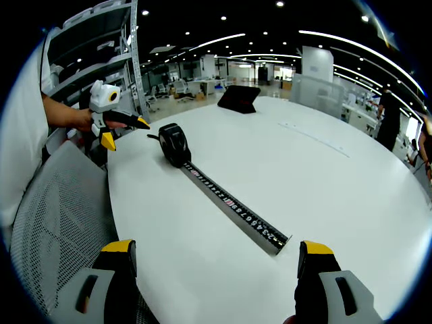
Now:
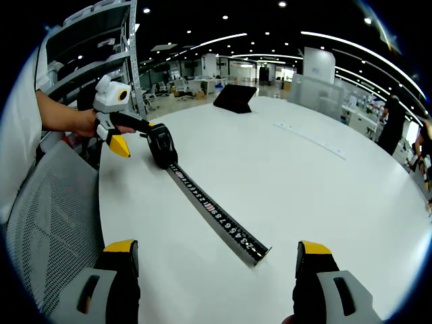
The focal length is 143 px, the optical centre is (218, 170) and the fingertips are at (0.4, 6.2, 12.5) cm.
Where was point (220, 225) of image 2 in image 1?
[241, 219]
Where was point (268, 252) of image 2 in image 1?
[289, 241]
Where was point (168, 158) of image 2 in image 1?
[182, 157]
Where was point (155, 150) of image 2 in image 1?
[168, 150]
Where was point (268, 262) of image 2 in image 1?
[289, 250]
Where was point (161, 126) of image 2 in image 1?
[174, 126]
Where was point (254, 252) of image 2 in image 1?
[275, 241]
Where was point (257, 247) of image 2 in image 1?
[278, 237]
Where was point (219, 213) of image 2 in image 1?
[239, 208]
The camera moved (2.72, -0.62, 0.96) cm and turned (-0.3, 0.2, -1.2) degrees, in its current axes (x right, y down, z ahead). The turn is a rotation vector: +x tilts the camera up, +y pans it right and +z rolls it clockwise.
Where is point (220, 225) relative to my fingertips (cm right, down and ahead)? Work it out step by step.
Match in image 1: (241, 219)
Lens distortion: too large to triangulate
Depth by eye ≈ 17.6 cm
Right of the camera ≈ 0.3 cm
Down from the camera ≈ 7.1 cm
Offset = (right, down, depth) − fingertips = (0.3, 7.1, 17.6) − (0.4, 6.2, 12.5) = (-0.1, 0.9, 5.1) cm
If I closed now, would that point be between the fingertips? no
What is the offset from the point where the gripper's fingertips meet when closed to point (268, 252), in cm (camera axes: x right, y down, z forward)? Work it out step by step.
Match in image 1: (289, 241)
Lens distortion: too large to triangulate
Depth by eye ≈ 15.0 cm
Right of the camera ≈ 6.4 cm
Down from the camera ≈ 10.2 cm
Offset = (right, down, depth) − fingertips = (6.4, 10.2, 15.0) − (0.4, 6.2, 12.5) = (6.0, 4.0, 2.5) cm
If I closed now, would that point be between the fingertips? no
